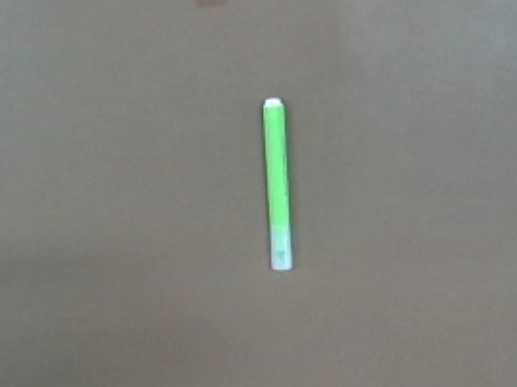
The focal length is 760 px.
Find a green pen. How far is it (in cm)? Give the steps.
Location: (274, 108)
Opposite edges: (273, 98), (282, 270)
Apparent span = sqrt((282 - 273)**2 + (270 - 98)**2) = 172 px
True span ~ 13.3 cm
Depth = focal length * true span / apparent span = 760 * 13.3 / 172 = 58.8 cm
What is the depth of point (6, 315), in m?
0.609
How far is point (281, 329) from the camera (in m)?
0.605
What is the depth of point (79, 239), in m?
0.600
